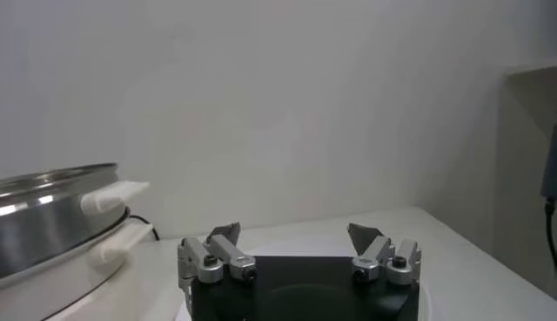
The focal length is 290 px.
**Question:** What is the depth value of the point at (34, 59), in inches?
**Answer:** about 25.6 inches

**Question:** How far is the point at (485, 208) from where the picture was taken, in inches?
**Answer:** about 27.2 inches

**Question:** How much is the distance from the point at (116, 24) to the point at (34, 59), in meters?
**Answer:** about 0.214 meters

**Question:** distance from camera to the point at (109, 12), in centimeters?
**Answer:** about 62.5 centimeters

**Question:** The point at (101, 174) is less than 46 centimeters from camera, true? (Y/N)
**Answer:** Y

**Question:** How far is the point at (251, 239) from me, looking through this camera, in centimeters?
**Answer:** about 62.6 centimeters

